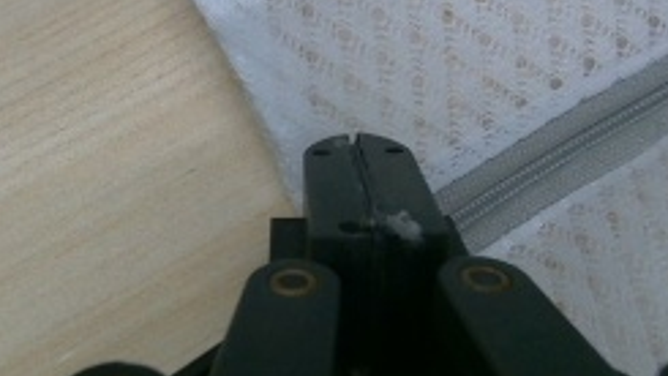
direct distance the spot at pixel 661,14–the bag at 451,17: 4.7 centimetres.
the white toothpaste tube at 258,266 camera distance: No white toothpaste tube in this image.
camera depth of the zipper at 612,110: 12.5 centimetres.
the spot at pixel 44,205 ↔ the spot at pixel 99,317 distance: 2.4 centimetres.
